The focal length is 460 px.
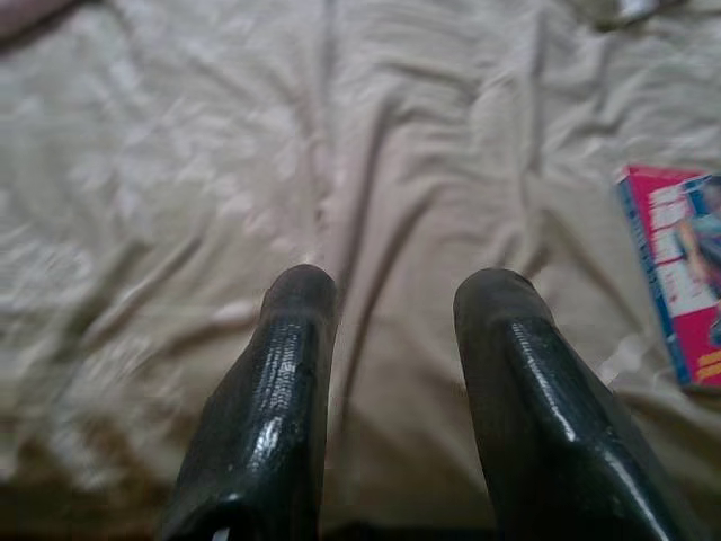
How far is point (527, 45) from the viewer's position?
1.525 ft

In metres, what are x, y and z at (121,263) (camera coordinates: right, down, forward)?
(-0.160, -0.006, 0.303)

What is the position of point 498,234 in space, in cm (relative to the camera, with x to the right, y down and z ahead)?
(10.7, -2.8, 34.7)

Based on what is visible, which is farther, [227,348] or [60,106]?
[60,106]

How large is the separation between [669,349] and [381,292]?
204 mm

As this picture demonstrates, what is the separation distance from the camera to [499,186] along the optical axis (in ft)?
1.223

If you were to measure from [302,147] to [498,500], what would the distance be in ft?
1.096

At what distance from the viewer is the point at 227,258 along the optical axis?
0.311 meters

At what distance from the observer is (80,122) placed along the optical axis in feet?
1.177

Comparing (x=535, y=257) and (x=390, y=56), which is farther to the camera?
(x=390, y=56)

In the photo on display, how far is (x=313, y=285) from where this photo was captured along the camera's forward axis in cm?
8.9

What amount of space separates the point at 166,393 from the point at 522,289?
24.7 centimetres

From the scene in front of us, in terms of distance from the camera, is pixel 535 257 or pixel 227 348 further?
pixel 535 257

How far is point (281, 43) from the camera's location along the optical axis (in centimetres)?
43.2

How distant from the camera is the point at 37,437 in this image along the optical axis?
0.856 feet

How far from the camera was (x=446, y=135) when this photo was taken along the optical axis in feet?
1.303

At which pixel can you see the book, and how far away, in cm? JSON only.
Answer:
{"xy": [677, 272], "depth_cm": 34.2}

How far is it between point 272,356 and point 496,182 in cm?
34.5
